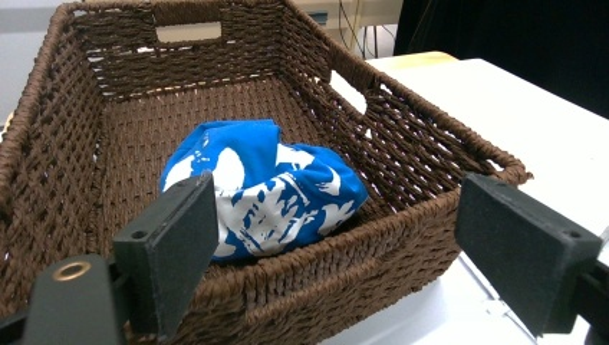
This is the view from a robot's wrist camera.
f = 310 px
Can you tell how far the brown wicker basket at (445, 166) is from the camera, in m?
0.227 metres.
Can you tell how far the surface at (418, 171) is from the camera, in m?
0.252 metres.
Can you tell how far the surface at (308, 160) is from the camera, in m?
0.238 metres.
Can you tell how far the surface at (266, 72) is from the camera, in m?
0.479 metres.
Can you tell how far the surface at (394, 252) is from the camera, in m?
0.166 metres.
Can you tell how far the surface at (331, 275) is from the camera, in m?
0.142 metres.
